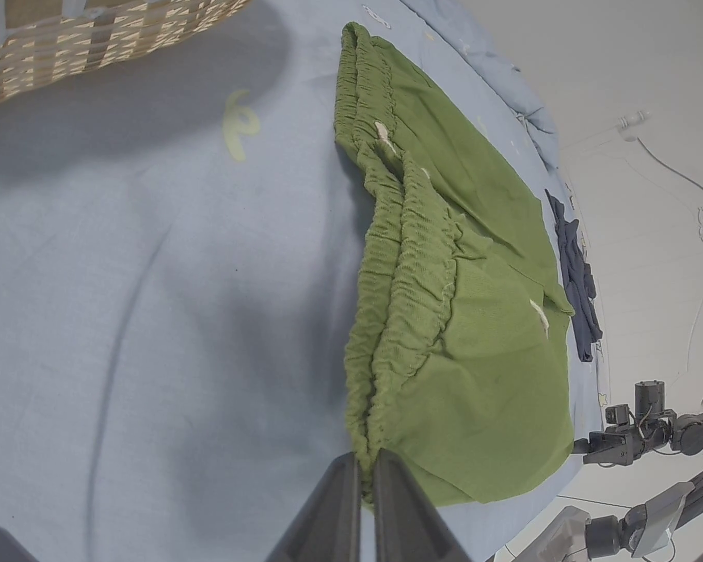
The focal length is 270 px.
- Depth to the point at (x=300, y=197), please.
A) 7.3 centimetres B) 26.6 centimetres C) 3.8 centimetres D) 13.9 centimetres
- D) 13.9 centimetres
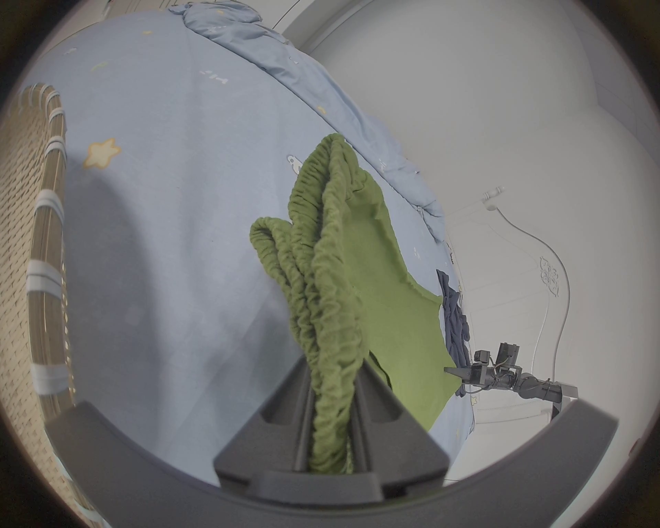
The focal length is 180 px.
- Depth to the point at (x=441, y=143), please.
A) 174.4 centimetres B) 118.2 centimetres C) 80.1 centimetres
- B) 118.2 centimetres
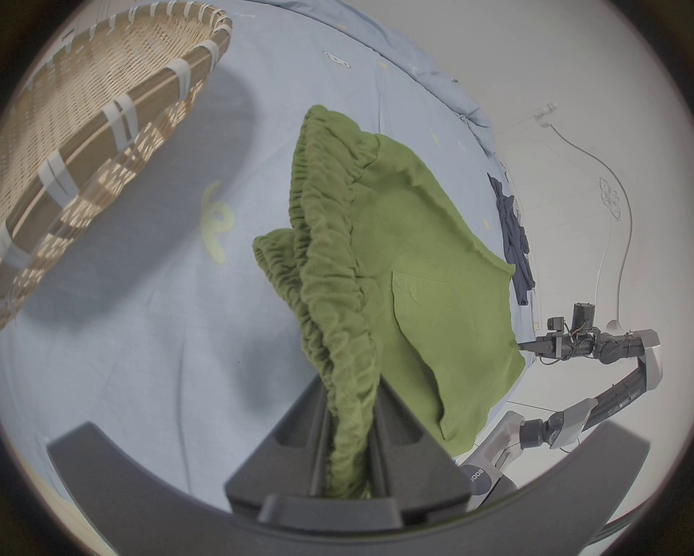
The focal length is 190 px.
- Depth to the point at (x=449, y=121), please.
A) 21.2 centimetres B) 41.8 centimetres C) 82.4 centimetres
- B) 41.8 centimetres
